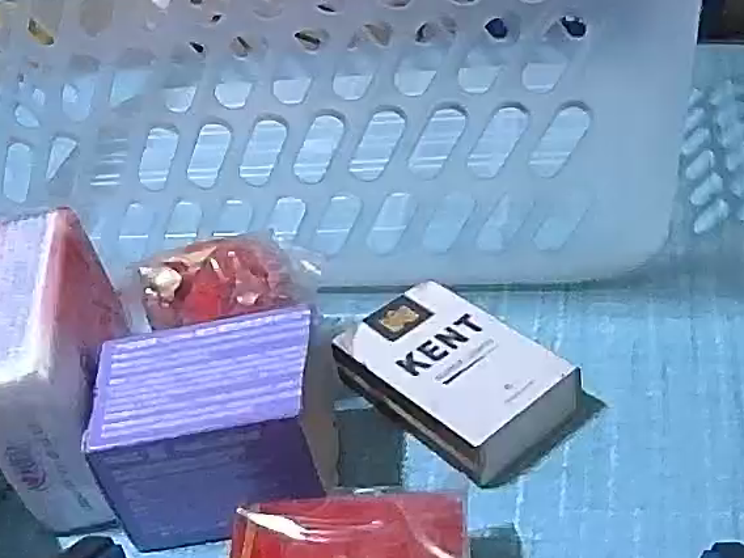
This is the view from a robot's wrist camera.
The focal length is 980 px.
If you tore the picture into two strips with a vertical tear separating the red ball from the tissue pack at column 34, row 350, which strip would the red ball be on, the left or right strip?
A. left
B. right
Answer:
B
In image coordinates where x increases rightward, what sign, positive or negative, does the horizontal displacement from the red ball to the tissue pack at column 34, row 350 have?
A. positive
B. negative
Answer:
B
Viewing this photo on a small screen that starts at the top and scrolls down, which of the white KENT pack at column 460, row 376 or the red ball comes into view last?
A. the red ball
B. the white KENT pack
Answer:
B
If the robot must leave behind whichever item appears nearer the bottom of the photo, which of the red ball or the white KENT pack at column 460, row 376 does it take?
A. the white KENT pack
B. the red ball
Answer:
B
